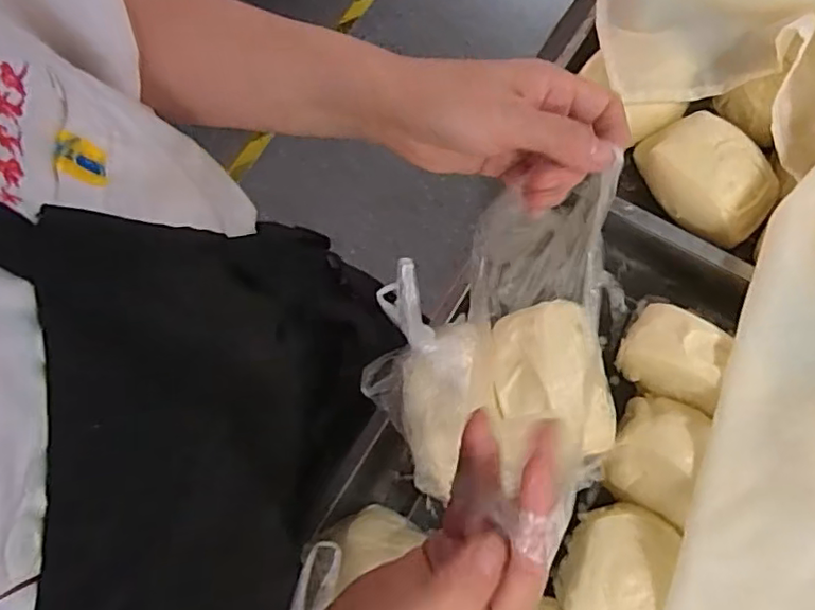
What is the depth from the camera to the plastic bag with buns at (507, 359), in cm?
41.5
